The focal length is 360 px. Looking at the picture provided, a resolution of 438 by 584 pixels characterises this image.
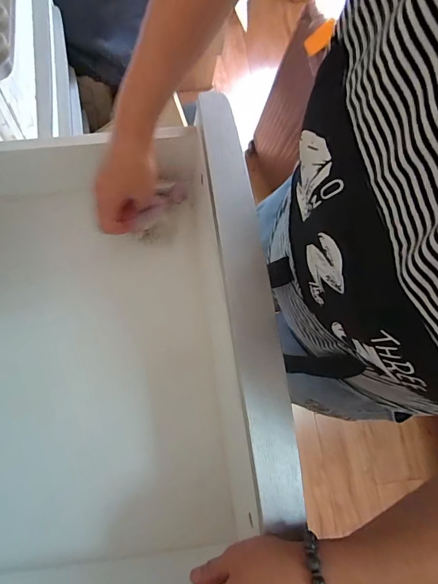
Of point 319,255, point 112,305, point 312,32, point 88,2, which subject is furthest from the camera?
point 312,32

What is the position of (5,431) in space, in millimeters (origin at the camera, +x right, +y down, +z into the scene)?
(-290, 189, 435)

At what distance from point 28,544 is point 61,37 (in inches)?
41.48

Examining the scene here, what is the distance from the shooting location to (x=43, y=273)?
1.711ft

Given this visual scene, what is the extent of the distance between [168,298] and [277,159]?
0.859 meters

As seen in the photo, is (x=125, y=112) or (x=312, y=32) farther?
(x=312, y=32)

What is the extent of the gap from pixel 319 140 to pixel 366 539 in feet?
1.021

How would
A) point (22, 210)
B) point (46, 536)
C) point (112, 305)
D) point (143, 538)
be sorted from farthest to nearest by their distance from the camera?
point (112, 305) → point (22, 210) → point (143, 538) → point (46, 536)

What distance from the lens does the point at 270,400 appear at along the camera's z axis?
1.244 feet

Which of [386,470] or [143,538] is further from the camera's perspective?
[386,470]

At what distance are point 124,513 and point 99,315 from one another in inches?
11.45

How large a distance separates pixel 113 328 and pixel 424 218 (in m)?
0.468

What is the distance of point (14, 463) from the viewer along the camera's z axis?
418mm

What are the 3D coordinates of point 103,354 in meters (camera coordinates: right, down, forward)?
(-0.193, 0.103, 0.560)

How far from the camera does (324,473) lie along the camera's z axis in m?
1.319

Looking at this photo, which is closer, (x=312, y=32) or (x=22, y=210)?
(x=22, y=210)

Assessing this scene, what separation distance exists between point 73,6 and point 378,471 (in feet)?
5.606

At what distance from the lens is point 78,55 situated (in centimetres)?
97.0

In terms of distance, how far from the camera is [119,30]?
981 millimetres

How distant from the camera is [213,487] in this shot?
19.06 inches

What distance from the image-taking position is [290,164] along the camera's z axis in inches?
48.84

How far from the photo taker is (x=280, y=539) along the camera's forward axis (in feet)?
1.008

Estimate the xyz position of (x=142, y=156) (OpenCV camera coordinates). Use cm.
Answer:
(-8.6, -14.2, 38.1)
